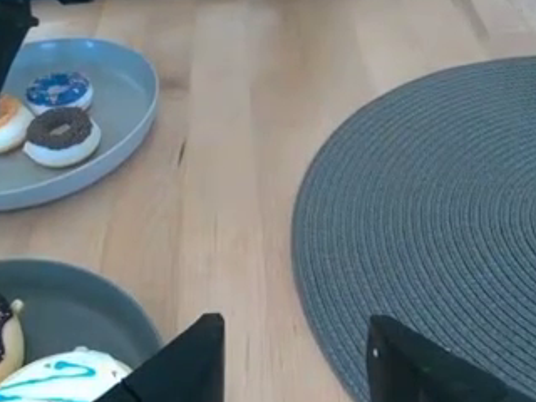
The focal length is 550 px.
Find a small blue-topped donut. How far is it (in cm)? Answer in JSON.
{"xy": [56, 87], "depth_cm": 40.2}
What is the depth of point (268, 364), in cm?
26.0
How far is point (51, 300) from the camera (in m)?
0.285
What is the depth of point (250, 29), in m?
0.483
